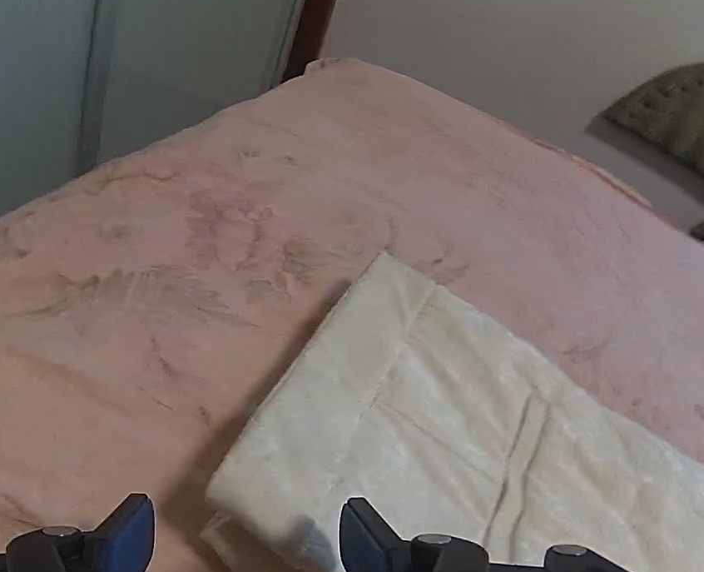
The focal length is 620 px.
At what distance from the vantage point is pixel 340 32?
5.068ft

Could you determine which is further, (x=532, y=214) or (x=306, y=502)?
(x=532, y=214)

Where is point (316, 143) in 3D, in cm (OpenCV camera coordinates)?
(-2.6, -11.3, 48.4)

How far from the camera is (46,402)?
0.680ft

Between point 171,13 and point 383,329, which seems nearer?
point 383,329

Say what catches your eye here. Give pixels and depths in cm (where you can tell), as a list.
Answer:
- pants [473, 405]
- pink bed [32, 346]: 22.4 cm

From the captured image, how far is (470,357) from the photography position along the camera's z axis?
0.283m

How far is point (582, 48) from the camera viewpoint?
135.5 centimetres

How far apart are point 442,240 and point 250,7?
3.252 ft

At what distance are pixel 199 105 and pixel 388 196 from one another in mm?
854

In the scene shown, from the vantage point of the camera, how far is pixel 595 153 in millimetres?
1449

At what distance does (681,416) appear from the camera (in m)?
0.403

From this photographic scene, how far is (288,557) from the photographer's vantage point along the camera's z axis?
0.172m

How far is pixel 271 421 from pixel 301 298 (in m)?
0.120

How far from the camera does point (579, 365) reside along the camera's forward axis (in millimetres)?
388

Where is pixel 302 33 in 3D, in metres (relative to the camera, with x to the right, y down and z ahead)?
(-0.110, -0.662, 1.531)

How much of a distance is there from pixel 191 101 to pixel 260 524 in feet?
3.621

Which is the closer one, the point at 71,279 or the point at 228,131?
the point at 71,279
